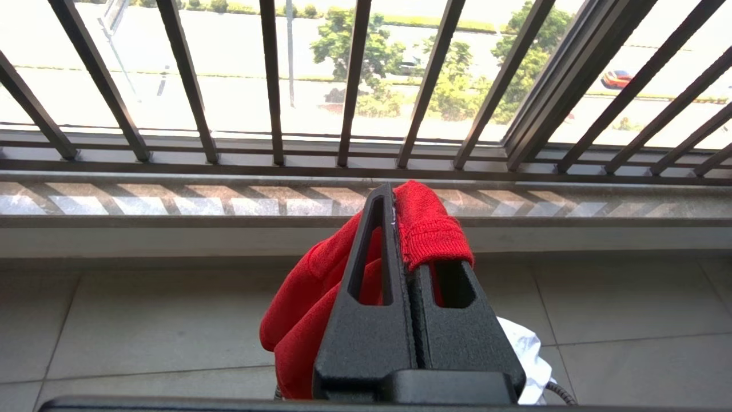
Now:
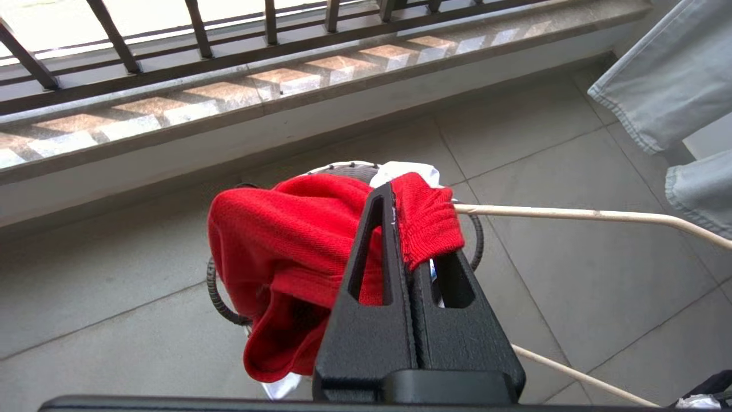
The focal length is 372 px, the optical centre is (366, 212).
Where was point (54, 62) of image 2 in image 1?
[223, 141]
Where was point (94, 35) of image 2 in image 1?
[262, 127]
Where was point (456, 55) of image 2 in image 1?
[574, 215]
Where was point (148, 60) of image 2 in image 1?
[293, 157]
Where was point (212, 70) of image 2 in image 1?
[341, 176]
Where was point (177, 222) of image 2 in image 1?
[259, 298]
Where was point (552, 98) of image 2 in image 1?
[673, 282]
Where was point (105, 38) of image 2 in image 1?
[269, 131]
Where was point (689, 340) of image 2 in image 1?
out of view
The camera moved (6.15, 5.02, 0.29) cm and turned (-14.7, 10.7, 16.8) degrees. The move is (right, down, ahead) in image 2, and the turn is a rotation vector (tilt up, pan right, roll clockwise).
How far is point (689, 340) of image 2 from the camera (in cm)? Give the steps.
Same point in image 1: out of view, so can't triangulate
Estimated depth ≈ 106.4 cm
